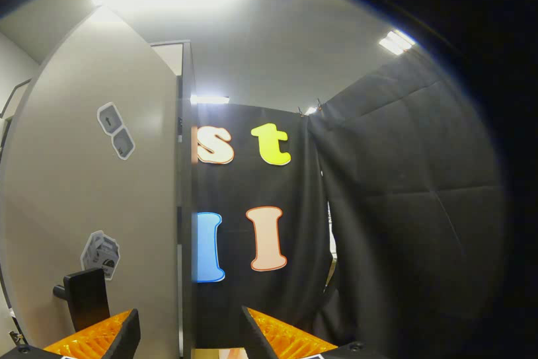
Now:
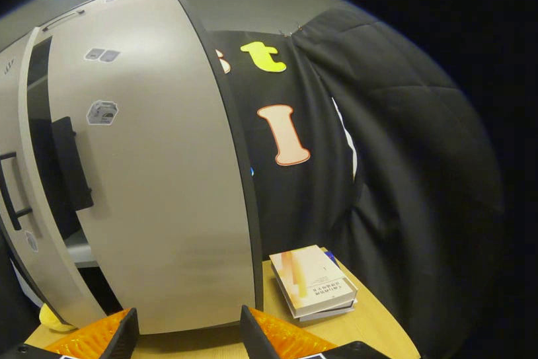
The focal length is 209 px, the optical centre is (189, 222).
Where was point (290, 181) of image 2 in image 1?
[261, 283]
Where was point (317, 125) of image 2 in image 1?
[303, 230]
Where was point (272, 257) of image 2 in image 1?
[221, 351]
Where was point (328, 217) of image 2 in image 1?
[292, 317]
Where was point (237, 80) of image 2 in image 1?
[235, 172]
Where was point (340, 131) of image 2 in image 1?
[325, 238]
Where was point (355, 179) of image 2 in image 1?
[328, 284]
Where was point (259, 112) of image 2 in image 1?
[247, 213]
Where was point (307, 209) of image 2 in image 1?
[272, 310]
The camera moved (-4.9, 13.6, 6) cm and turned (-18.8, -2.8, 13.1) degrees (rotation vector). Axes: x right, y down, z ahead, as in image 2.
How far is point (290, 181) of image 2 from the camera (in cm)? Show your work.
Match in image 1: (261, 283)
Lens distortion: too large to triangulate
Estimated depth ≈ 79.1 cm
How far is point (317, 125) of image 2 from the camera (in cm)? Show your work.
Match in image 1: (303, 230)
Lens distortion: too large to triangulate
Estimated depth ≈ 73.1 cm
